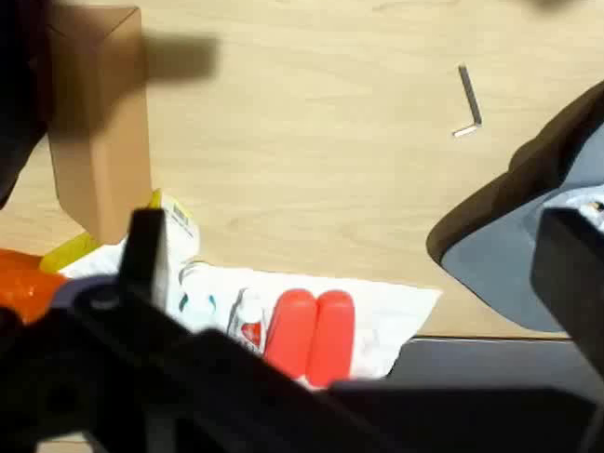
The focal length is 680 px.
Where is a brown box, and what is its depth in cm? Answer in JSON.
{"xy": [97, 47], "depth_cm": 41.5}
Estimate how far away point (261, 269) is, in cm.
60.1
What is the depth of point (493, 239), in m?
0.554
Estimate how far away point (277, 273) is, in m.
0.605
